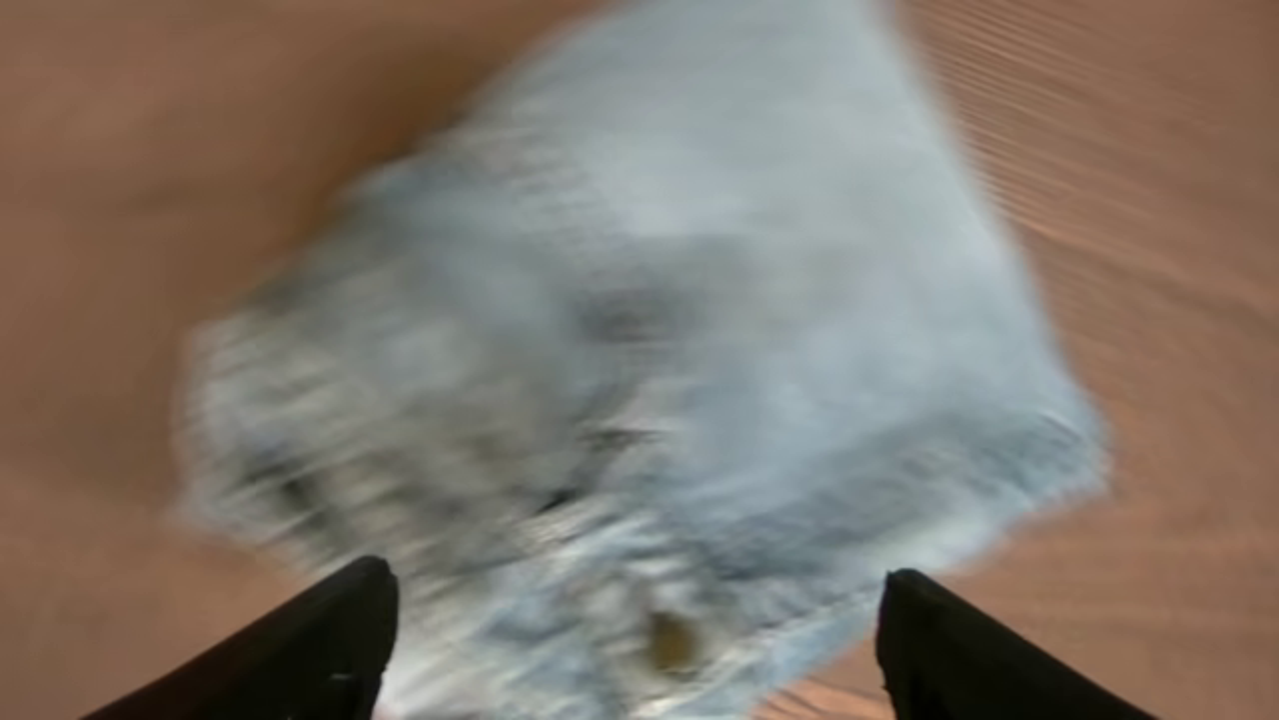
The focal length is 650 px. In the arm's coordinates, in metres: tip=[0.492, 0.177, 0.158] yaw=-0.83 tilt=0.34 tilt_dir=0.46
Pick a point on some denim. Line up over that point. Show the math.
Denim: pixel (646, 377)
Spot straight below the gripper: (598, 395)
Error right in the image ≈ 0.019 m
Error up in the image ≈ 0.007 m
Image right, in the arm's axes = (cos(yaw), sin(yaw)) = (cos(-0.83), sin(-0.83)) = (0.675, -0.738)
Image up, in the arm's axes = (-sin(yaw), cos(yaw)) = (0.738, 0.675)
Move = error right × image right + error up × image up = 0.019 × (0.675, -0.738) + 0.007 × (0.738, 0.675) = (0.018, -0.009) m
Goal = tip + move = (0.492, 0.177) + (0.018, -0.009) = (0.510, 0.168) m
Length of the move = √(0.018² + (-0.009)²) = 0.02012 m
Lined up already (within 0.02 m)? 0.02012 ≥ 0.02, so no
